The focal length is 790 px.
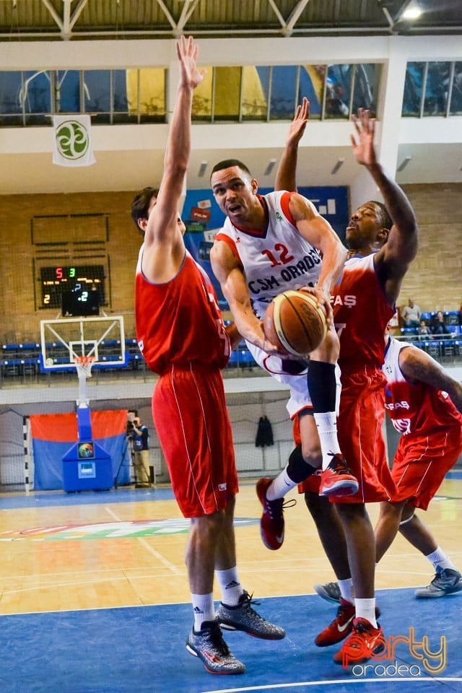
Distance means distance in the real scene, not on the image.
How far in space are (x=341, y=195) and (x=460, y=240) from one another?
175 inches

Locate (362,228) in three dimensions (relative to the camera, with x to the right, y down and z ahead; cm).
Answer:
(82, -74, 495)

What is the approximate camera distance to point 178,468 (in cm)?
421

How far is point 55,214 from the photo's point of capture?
26391 mm

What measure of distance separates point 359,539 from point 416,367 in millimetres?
1877

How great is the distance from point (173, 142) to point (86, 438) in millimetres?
17165

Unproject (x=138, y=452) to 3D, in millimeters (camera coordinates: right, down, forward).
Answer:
(-2649, 3044, 22875)

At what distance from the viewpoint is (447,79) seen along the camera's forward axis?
24.1 metres

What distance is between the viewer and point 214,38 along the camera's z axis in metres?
22.9

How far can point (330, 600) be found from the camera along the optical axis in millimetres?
5344

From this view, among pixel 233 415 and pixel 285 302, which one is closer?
pixel 285 302

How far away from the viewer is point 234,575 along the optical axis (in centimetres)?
462

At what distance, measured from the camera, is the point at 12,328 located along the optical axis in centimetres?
2589

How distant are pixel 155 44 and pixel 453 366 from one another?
12777 mm

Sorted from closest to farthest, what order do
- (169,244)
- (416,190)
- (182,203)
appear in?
(169,244) < (182,203) < (416,190)

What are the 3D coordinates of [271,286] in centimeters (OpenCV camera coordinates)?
(24, -35, 462)

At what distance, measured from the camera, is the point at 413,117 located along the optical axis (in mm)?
24172

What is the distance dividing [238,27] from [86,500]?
47.2ft

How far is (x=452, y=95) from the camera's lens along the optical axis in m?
24.1

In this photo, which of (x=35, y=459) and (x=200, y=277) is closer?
(x=200, y=277)

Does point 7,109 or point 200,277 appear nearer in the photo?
point 200,277

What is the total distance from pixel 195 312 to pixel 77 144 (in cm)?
1901

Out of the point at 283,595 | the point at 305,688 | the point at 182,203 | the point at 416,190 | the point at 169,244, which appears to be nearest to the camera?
the point at 305,688
